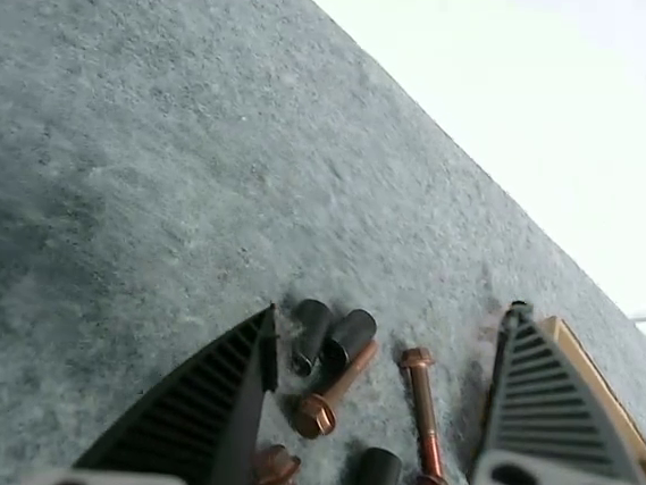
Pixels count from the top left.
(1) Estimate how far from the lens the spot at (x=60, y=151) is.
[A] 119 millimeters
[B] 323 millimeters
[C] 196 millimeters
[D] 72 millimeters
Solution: [C]
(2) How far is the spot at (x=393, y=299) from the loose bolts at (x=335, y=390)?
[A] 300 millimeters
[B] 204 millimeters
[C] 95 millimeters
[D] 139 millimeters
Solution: [C]
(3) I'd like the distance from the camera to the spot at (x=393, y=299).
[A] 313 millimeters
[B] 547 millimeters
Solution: [A]
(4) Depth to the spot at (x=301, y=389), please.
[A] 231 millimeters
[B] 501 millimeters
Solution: [A]
